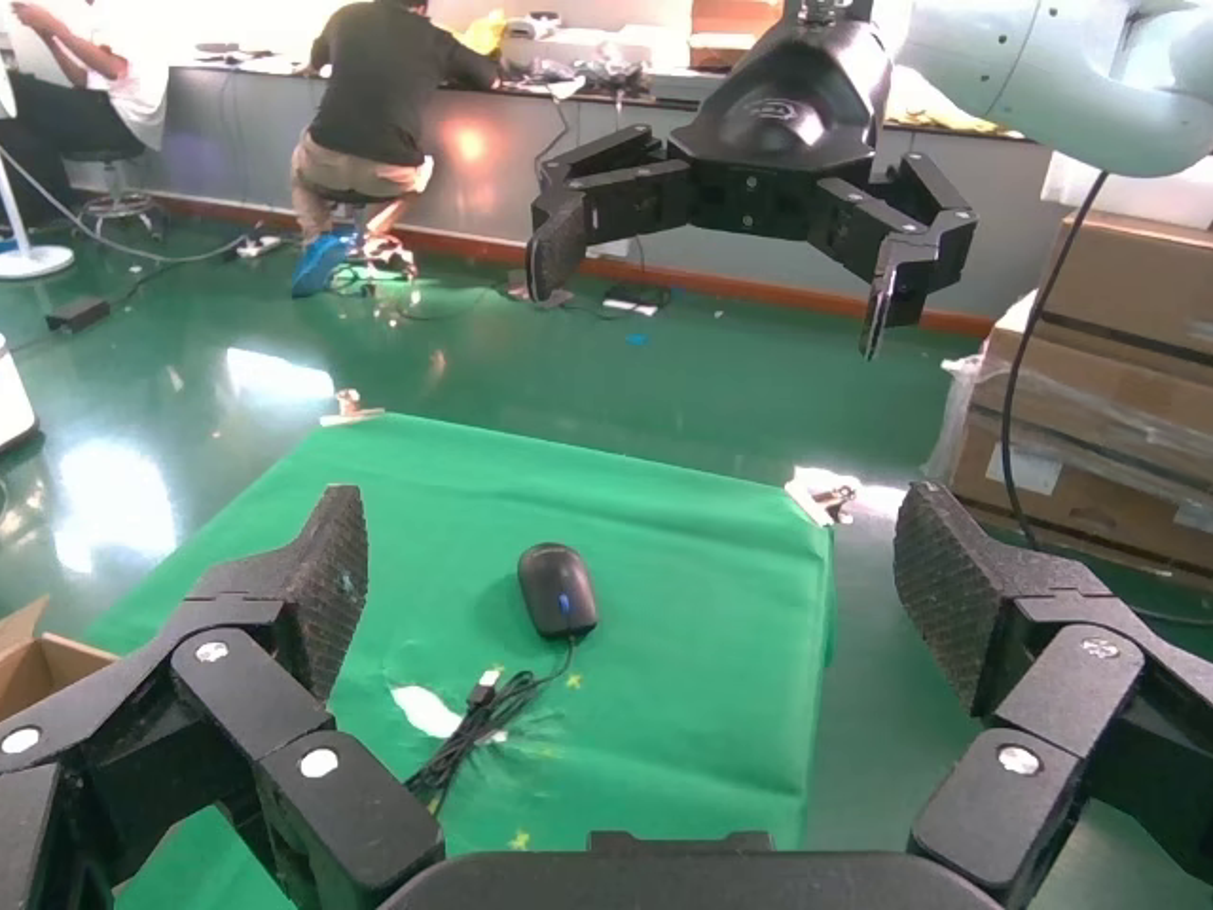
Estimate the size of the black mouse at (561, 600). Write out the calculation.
Physical size ≈ 8.9 cm
Edges: (542, 545), (575, 642)
Apparent size = √((575 − 542)² + (642 − 545)²) = 102 px
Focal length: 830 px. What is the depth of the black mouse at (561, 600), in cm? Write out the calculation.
Distance = focal length × physical size / apparent size = 830 × 8.9 / 102 = 72.4 cm
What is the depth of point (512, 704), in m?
0.631
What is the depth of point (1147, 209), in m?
1.710
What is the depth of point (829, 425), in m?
2.437
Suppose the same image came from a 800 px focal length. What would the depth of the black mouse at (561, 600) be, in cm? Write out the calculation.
Distance = focal length × physical size / apparent size = 800 × 8.9 / 102 = 69.8 cm
